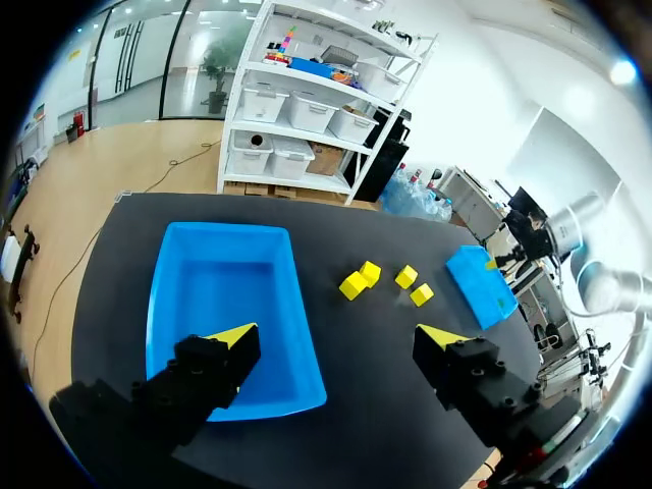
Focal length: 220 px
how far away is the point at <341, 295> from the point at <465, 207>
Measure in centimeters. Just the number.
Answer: 295.2
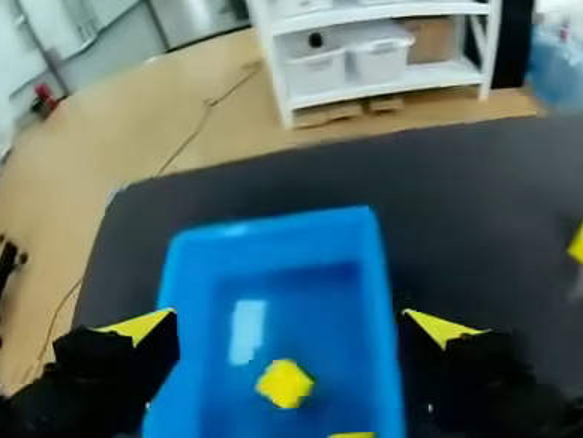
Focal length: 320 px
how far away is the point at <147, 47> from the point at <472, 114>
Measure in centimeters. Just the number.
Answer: 296.9
